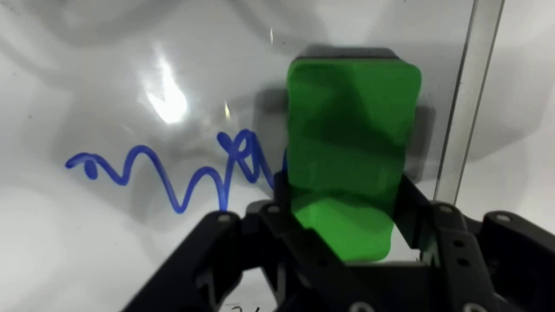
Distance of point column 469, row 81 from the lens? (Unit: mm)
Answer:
157 mm
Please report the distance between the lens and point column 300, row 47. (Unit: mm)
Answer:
148 mm
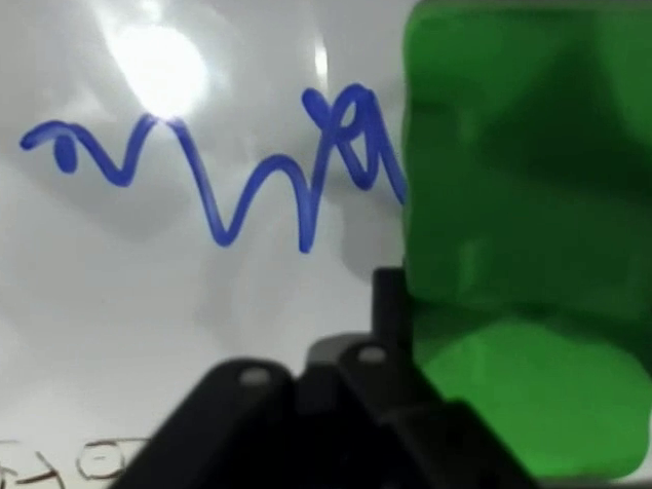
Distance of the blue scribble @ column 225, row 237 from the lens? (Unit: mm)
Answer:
231 mm
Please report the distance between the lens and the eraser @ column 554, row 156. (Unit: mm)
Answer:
143 mm
